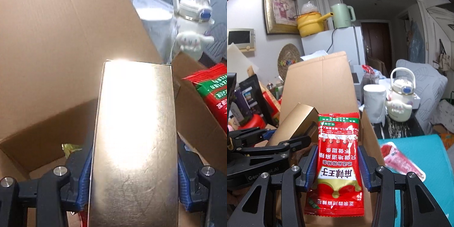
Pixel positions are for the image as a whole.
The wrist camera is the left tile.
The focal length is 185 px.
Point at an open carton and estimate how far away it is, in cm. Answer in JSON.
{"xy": [49, 52], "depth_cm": 18.9}
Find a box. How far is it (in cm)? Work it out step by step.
Pixel: (134, 148)
Opposite edges: (93, 146), (177, 147)
Apparent size = √((177 − 93)² + (147 − 146)²) = 84 px
Actual size ≈ 4.2 cm
Depth = focal length × actual size ÷ apparent size = 185 × 4.2 ÷ 84 = 9.2 cm
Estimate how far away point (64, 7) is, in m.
0.21
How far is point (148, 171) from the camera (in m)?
0.08
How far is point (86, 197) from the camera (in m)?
0.07
